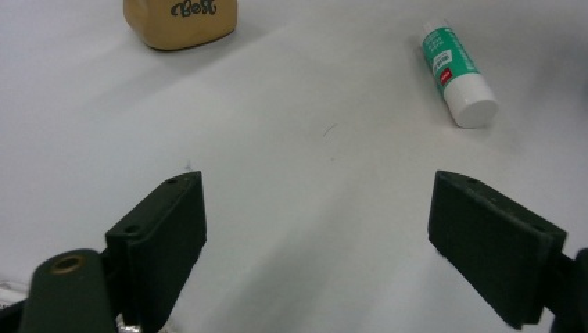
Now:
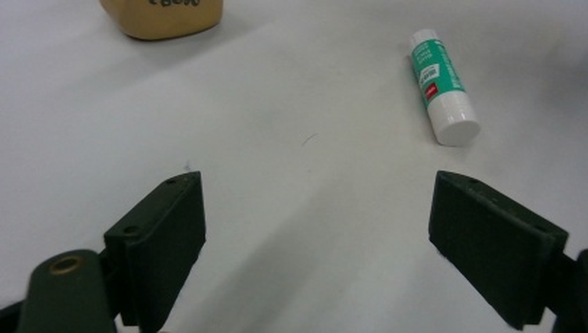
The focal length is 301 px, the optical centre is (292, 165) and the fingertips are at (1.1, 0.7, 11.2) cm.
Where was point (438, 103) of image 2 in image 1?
[453, 86]
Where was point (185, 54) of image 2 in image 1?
[203, 61]
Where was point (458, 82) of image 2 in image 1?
[472, 65]
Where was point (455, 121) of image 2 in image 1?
[472, 102]
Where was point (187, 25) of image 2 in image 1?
[205, 34]
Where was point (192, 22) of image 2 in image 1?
[209, 31]
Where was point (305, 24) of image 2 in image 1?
[316, 25]
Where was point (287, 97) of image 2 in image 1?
[304, 93]
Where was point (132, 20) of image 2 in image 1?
[155, 32]
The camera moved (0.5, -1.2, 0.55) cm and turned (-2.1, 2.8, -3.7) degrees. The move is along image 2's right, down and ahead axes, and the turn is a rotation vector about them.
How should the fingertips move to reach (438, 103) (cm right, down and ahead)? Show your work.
Same point in image 1: (453, 86)
Lens distortion: small
Without the rotation = (453, 86) rotated by (2.1, -2.8, 3.7) degrees = (441, 86)
Shift in y = 86 - 103 = -17 px
Pixels from centre = 86 - 165 = -79 px
Depth = (focal length · move down - pixels from centre · move ahead) / shift = (301 · (-1.2) - (-79) · 0.55) / (-17) = (-361.2 - (-43.45)) / (-17) = -317.75 / (-17) = 18.7 cm
Right of the camera = (x - centre x) · depth / focal length = (438 - 292) · 18.7 / 301 = 9.1 cm
Down from the camera = (y - centre y) · depth / focal length = (103 - 165) · 18.7 / 301 = -3.9 cm
Offset = (right, down, depth) - fingertips = (9.1, -3.9, 18.7) - (1.1, 0.7, 11.2) = (8.0, -4.6, 7.5) cm
Between the fingers? no
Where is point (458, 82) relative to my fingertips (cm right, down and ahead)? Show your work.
Same point in image 1: (472, 65)
Lens distortion: small
Without the rotation = (472, 65) rotated by (2.1, -2.8, 3.7) degrees = (461, 67)
Shift in y = 67 - 82 = -15 px
Pixels from centre = 67 - 165 = -98 px
Depth = (focal length · move down - pixels from centre · move ahead) / shift = (301 · (-1.2) - (-98) · 0.55) / (-15) = (-361.2 - (-53.9)) / (-15) = -307.3 / (-15) = 20.5 cm
Right of the camera = (x - centre x) · depth / focal length = (458 - 292) · 20.5 / 301 = 11.3 cm
Down from the camera = (y - centre y) · depth / focal length = (82 - 165) · 20.5 / 301 = -5.7 cm
Offset = (right, down, depth) - fingertips = (11.3, -5.7, 20.5) - (1.1, 0.7, 11.2) = (10.2, -6.4, 9.3) cm
Between the fingers? no
